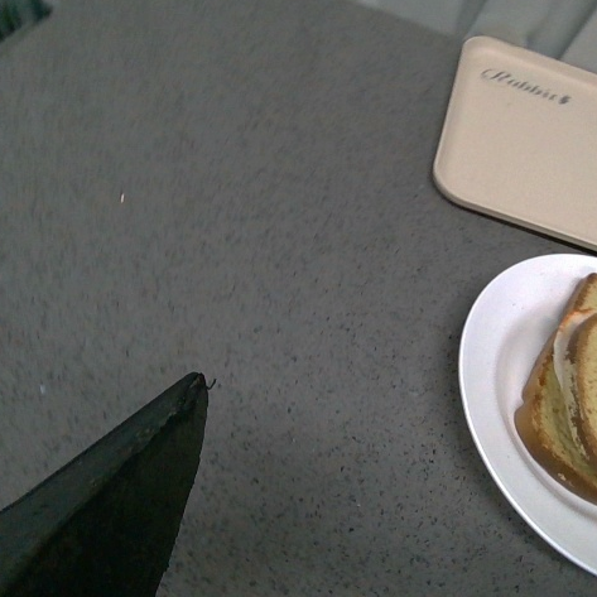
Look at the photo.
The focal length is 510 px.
(1) What's the approach-axis offset to the plate at column 499, row 369 from the fingertips? No need to be exact. Tell me briefly.
Solution: Around 188 mm forward.
(2) Horizontally speaking, is the plate at column 499, row 369 right of the tool tip? (yes/no)
Solution: Yes.
